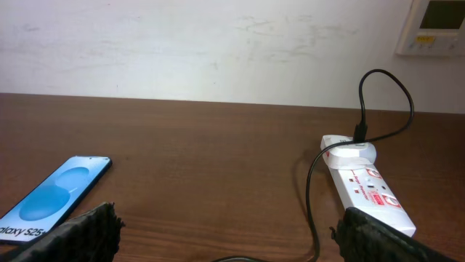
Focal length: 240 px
<question>From the camera, which is not to the right of the other, the phone or the white adapter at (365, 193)?</question>
<answer>The phone</answer>
<question>To move the phone onto the spot of the white adapter by the shortest path, which way does it go in the image, right or left?</question>
<answer>Right</answer>
